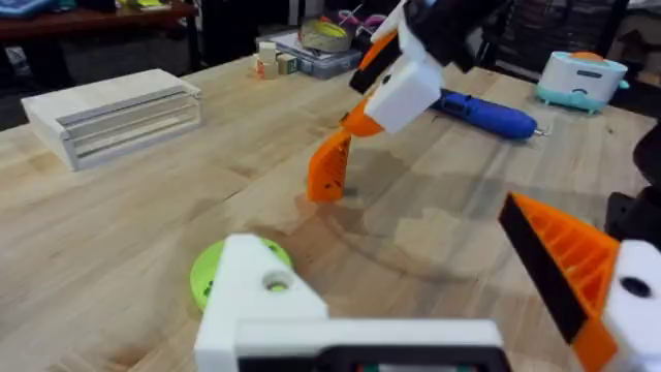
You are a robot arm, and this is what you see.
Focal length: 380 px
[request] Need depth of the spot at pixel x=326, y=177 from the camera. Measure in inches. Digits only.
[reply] 16.7
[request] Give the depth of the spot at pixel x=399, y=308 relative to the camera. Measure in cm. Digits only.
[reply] 33.8
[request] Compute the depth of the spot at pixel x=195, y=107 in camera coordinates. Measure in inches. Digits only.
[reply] 21.2
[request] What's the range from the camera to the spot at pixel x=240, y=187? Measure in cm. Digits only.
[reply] 45.1
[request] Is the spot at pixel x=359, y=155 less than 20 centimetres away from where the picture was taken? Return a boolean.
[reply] false
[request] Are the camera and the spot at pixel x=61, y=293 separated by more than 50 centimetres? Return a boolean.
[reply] false
